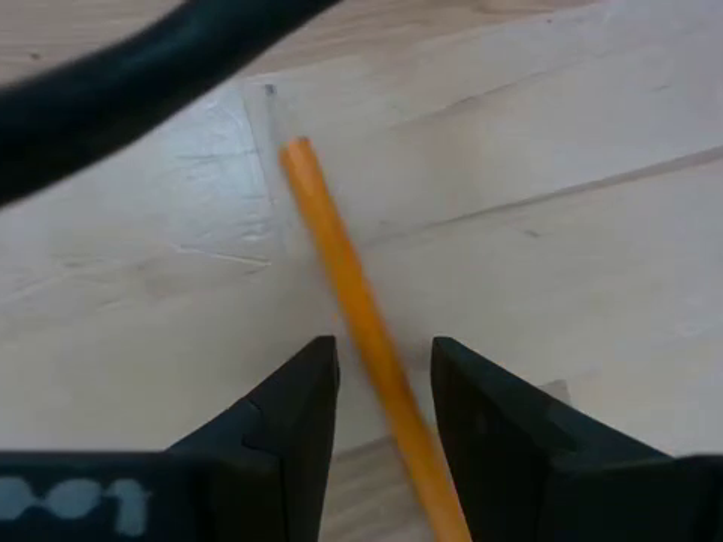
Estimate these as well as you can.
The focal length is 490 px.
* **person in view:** No
* **orange pencil (x, y):** x=353, y=322
* **point x=624, y=39 depth estimate:** 119 mm
